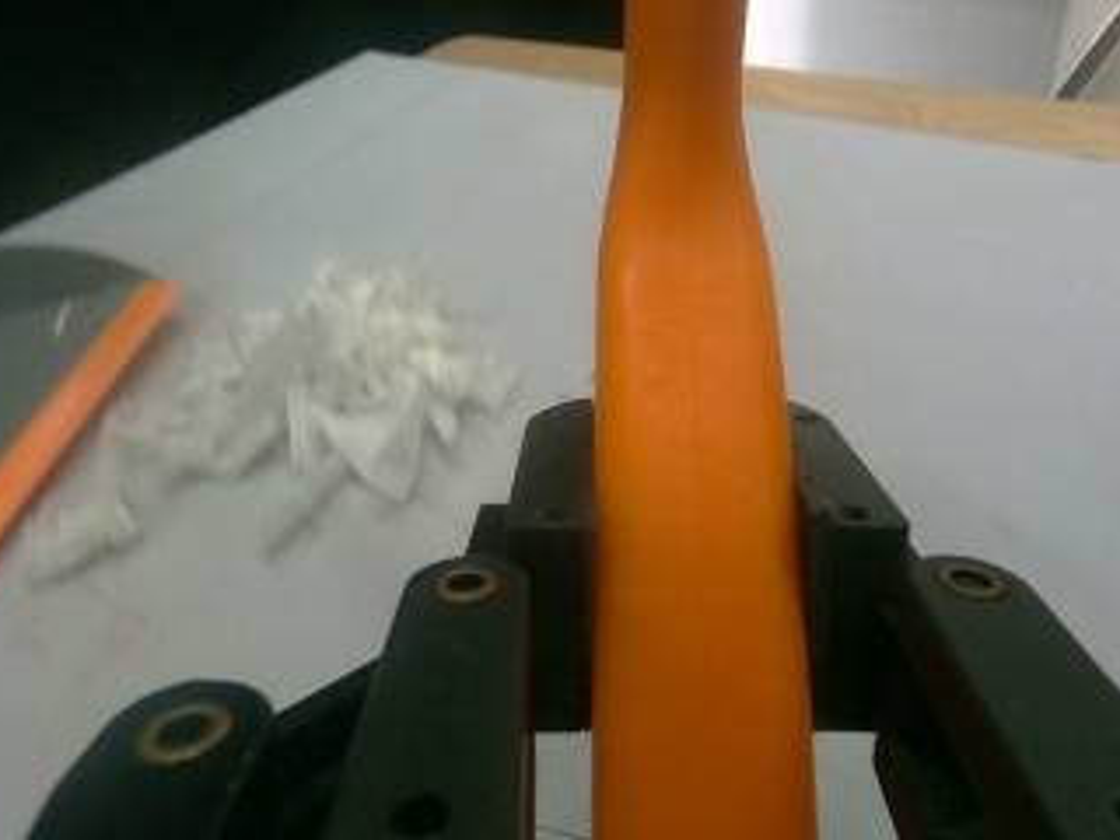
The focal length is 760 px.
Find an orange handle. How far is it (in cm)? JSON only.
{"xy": [701, 715], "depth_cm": 7.4}
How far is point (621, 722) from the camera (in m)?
0.075
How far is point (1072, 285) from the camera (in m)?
0.276
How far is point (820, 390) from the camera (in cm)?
26.1
